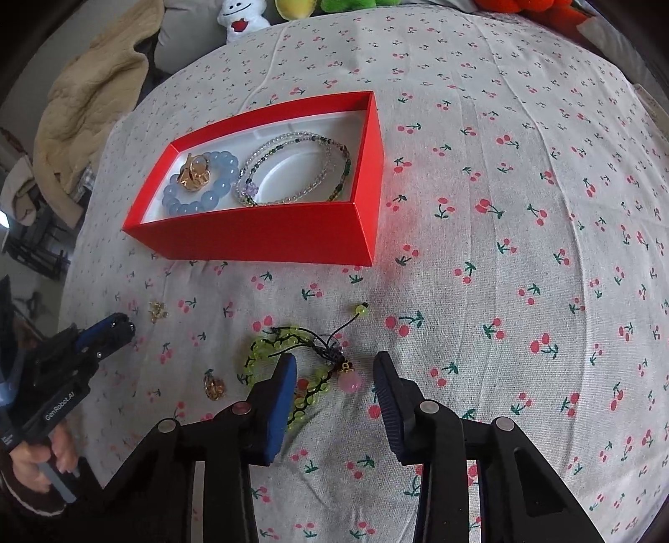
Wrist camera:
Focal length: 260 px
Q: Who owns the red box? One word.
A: Unknown
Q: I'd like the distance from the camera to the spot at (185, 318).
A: approximately 6.5 in
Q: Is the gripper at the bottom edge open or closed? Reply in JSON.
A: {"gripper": "open"}
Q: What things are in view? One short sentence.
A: There is a red box with bracelets in it, a green and black bracelet, small gold charms, a cherry-print cloth, plush toys and grippers.
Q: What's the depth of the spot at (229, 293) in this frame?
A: approximately 6.3 in
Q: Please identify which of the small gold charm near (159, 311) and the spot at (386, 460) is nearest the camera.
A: the spot at (386, 460)
